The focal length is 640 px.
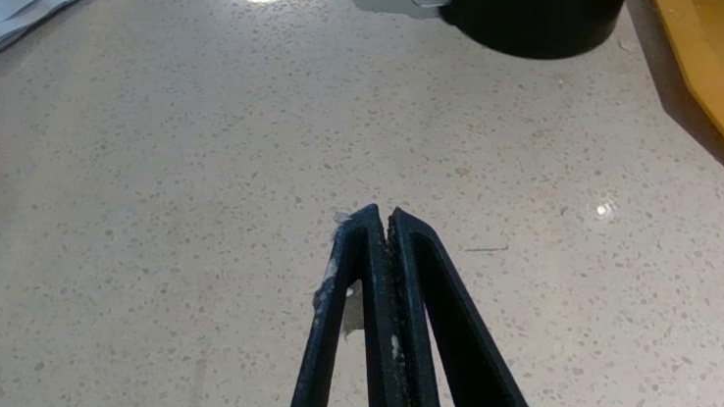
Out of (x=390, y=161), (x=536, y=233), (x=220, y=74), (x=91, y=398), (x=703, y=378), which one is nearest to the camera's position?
(x=91, y=398)

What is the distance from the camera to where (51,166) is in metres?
0.396

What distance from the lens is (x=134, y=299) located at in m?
0.342

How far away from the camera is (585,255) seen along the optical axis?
0.377m

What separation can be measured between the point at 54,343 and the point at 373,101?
0.256 meters

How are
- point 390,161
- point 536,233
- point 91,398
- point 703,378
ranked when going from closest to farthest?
1. point 91,398
2. point 703,378
3. point 536,233
4. point 390,161

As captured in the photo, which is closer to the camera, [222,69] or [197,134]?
[197,134]

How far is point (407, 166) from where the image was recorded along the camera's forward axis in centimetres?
41.2

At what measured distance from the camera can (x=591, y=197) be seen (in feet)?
1.327

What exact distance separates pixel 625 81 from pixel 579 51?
40 mm

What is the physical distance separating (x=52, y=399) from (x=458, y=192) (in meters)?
0.259

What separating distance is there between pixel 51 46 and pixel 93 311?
23.2 centimetres

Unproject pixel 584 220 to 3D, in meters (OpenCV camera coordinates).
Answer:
(0.133, 0.010, 0.393)

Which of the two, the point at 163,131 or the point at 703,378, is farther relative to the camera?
the point at 163,131

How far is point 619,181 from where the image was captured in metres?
0.414

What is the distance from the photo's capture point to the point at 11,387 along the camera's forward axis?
0.307m

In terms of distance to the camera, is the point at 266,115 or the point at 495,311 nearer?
the point at 495,311

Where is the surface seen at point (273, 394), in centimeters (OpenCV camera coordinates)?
(-4.6, 9.7, 31.5)

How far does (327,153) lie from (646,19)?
281 mm

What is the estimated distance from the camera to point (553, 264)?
1.220ft

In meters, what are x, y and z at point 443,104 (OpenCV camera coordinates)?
(0.054, -0.068, 0.449)

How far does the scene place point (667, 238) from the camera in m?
0.388

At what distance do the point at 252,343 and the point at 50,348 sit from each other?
4.23 inches
